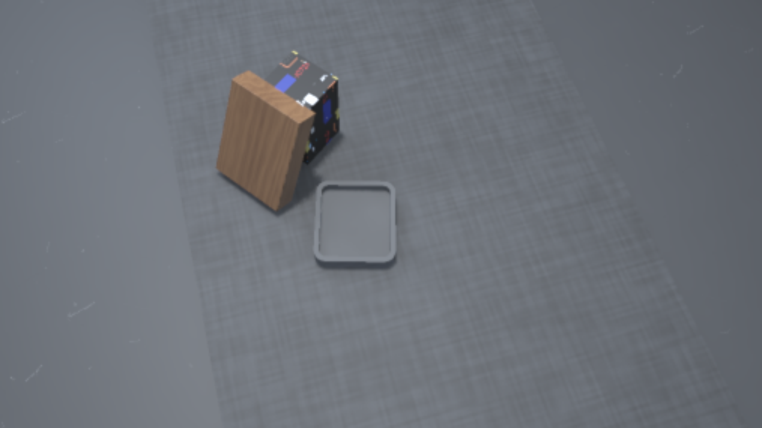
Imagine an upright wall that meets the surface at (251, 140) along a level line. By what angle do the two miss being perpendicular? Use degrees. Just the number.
66
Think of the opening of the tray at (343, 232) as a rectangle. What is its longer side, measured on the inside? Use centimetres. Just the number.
6.4
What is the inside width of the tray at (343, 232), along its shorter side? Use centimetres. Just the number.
5.7
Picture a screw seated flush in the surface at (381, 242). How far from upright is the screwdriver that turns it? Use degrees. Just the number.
0
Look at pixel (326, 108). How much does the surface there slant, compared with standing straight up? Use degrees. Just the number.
0
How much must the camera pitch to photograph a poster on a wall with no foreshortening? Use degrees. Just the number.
64
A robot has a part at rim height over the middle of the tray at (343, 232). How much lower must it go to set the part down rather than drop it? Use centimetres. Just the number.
0.8
